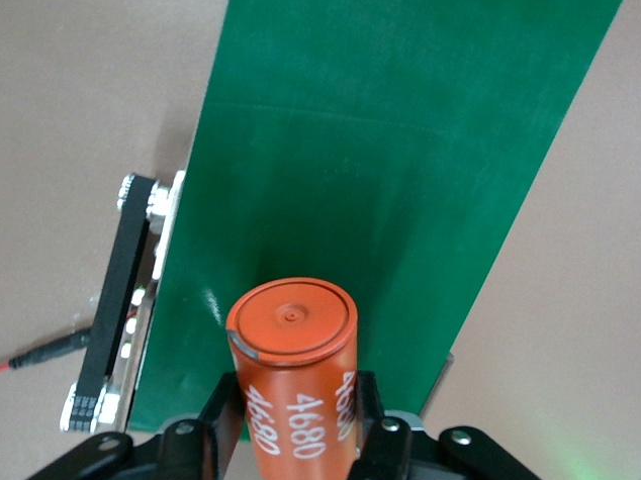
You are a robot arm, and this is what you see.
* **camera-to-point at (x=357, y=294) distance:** 0.18 meters
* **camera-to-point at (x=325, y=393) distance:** 0.13 meters
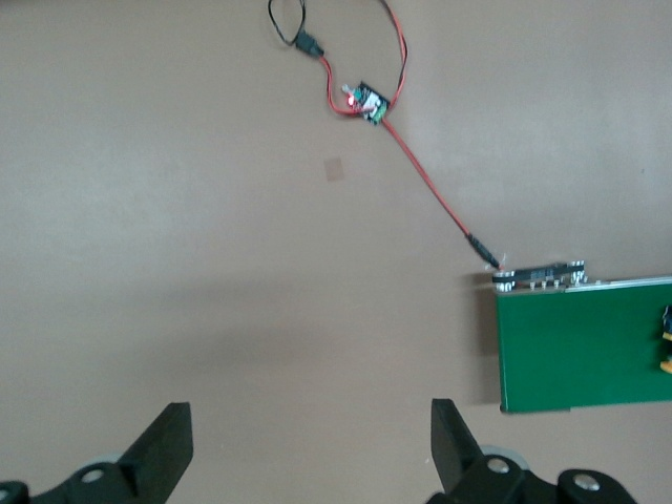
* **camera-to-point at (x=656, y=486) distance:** 0.57 meters
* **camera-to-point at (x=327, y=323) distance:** 0.57 meters
